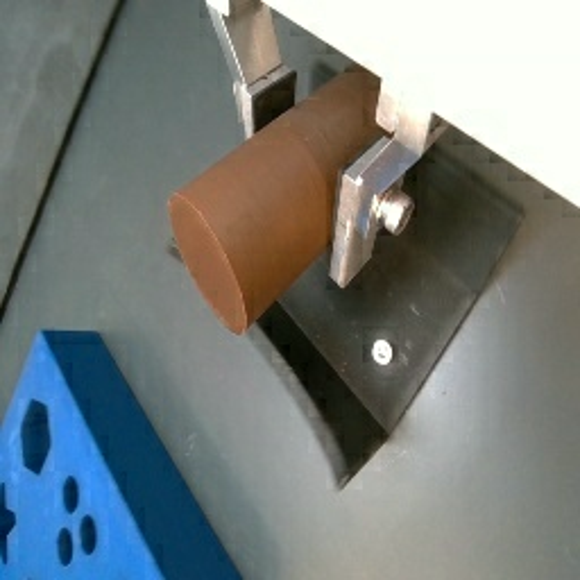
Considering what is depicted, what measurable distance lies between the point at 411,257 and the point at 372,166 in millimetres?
91

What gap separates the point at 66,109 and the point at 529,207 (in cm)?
39.8

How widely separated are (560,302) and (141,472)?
0.26m

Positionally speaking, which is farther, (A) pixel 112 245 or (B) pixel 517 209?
(A) pixel 112 245

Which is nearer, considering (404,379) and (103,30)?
(404,379)

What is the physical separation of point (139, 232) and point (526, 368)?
28.5 centimetres

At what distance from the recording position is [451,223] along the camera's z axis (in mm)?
167

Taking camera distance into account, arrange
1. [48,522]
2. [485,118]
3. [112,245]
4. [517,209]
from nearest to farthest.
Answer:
1. [485,118]
2. [517,209]
3. [48,522]
4. [112,245]

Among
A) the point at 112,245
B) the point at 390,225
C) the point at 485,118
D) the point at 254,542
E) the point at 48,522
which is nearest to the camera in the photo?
the point at 485,118

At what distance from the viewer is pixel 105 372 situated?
29.0cm

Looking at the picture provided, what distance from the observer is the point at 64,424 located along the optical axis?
25.2cm

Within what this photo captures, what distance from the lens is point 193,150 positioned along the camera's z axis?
0.28 m

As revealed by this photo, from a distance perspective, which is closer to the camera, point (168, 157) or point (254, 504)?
point (254, 504)

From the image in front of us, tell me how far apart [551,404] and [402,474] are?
75mm

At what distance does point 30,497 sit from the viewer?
265mm

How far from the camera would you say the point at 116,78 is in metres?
0.34

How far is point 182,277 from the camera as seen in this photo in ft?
0.91

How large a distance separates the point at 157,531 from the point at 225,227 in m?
0.18

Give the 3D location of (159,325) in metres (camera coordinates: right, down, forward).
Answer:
(-0.099, 0.020, 0.285)

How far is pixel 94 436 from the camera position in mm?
239

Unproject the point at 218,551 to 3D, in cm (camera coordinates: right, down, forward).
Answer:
(-4.3, 13.0, 23.5)

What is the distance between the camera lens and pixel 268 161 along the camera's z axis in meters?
0.12

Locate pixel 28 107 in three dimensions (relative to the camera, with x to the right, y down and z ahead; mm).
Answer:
(-251, -137, 346)
